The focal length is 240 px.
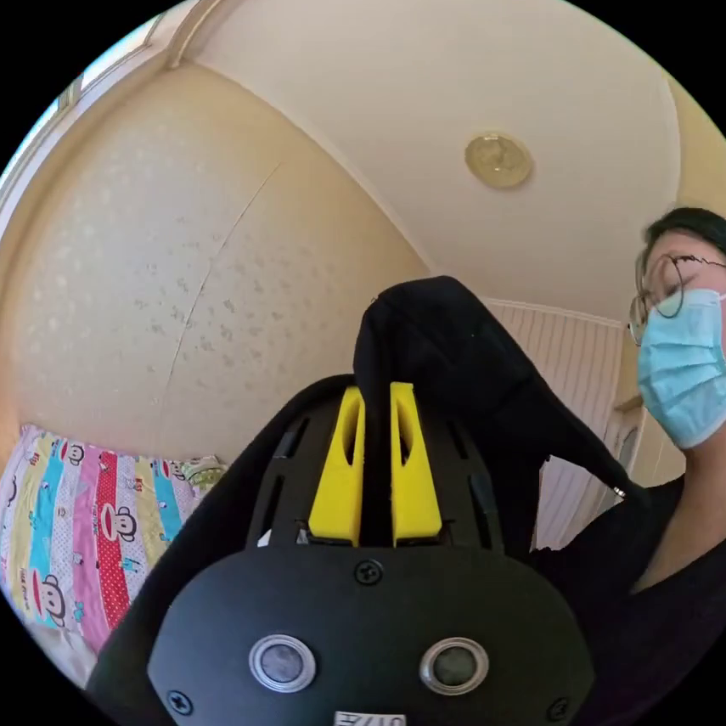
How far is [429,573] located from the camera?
4.2cm

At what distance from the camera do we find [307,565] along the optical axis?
0.045 m

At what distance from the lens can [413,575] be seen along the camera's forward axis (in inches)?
1.66

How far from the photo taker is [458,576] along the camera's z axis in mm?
40

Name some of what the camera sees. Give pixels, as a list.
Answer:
- black long pants (445, 351)

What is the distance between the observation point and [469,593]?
36 mm

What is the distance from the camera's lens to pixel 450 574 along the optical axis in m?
0.041
